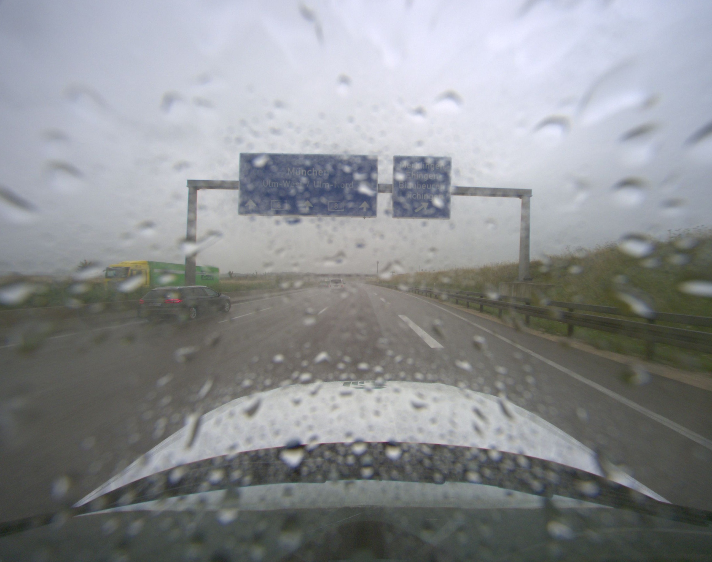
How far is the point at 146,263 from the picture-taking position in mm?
28983

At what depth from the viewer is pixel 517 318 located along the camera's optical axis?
10.2 meters

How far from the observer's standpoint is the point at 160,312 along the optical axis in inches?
373

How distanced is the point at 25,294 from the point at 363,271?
1451 cm

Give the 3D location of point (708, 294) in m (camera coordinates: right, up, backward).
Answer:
(10.06, -0.38, -7.44)

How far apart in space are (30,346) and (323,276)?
1330cm

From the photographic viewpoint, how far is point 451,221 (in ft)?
56.5

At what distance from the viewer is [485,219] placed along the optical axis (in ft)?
54.7

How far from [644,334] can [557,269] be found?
48.7ft

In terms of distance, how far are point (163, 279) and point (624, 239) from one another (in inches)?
1569

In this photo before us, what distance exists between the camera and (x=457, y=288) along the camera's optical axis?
96.5 ft

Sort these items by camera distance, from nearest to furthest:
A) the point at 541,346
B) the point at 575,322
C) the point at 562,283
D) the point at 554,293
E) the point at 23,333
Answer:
the point at 541,346, the point at 575,322, the point at 23,333, the point at 554,293, the point at 562,283

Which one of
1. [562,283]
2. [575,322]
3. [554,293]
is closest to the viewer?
[575,322]

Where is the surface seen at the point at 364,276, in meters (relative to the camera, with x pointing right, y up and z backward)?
(0.59, 0.31, -18.12)

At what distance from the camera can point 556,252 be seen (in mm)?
19799

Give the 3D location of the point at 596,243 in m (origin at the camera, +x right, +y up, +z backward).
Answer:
(13.76, 2.13, -14.99)

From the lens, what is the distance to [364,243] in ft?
58.5

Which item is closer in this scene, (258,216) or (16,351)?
(16,351)

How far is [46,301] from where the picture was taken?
9.51 metres

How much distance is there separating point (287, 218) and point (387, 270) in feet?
24.5

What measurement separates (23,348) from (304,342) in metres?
6.27

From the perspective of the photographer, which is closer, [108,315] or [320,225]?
[108,315]

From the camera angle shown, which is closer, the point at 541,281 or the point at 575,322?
the point at 575,322
